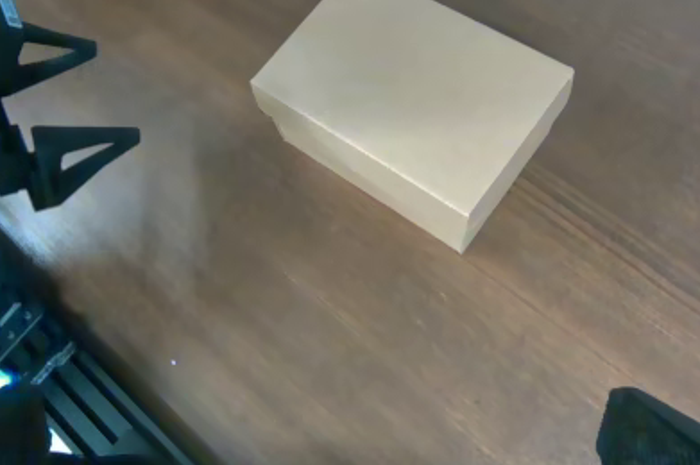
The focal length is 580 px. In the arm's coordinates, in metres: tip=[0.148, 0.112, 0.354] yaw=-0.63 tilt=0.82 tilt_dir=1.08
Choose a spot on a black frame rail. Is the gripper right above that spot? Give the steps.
Black frame rail: at (99, 414)
Spot straight below the gripper: (400, 429)
Offset right in the picture: about -0.236 m
Offset up in the picture: about 0.010 m
Picture right, in the arm's axes = (cos(yaw), sin(yaw)) = (cos(-0.63), sin(-0.63)) = (0.808, -0.589)
Picture up, in the arm's axes = (-sin(yaw), cos(yaw)) = (0.589, 0.808)
Move = offset right * picture right + offset up * picture up = -0.236 * (0.808, -0.589) + 0.010 * (0.589, 0.808) = (-0.185, 0.147) m
Target = tip + move = (0.148, 0.112) + (-0.185, 0.147) = (-0.037, 0.259) m
Distance to move = sqrt((-0.185)^2 + 0.147^2) = 0.236 m
Lined up (within 0.02 m)? 0.236 >= 0.02, so no
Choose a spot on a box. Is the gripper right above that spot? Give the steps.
Box: at (418, 93)
Spot straight below the gripper: (400, 429)
Offset right in the picture: about 0.026 m
Offset up in the picture: about 0.226 m
Picture right, in the arm's axes = (cos(yaw), sin(yaw)) = (cos(-0.63), sin(-0.63)) = (0.808, -0.589)
Picture up, in the arm's axes = (-sin(yaw), cos(yaw)) = (0.589, 0.808)
Move = offset right * picture right + offset up * picture up = 0.026 * (0.808, -0.589) + 0.226 * (0.589, 0.808) = (0.154, 0.167) m
Target = tip + move = (0.148, 0.112) + (0.154, 0.167) = (0.302, 0.279) m
Distance to move = sqrt(0.154^2 + 0.167^2) = 0.227 m
Lined up (within 0.02 m)? 0.227 >= 0.02, so no
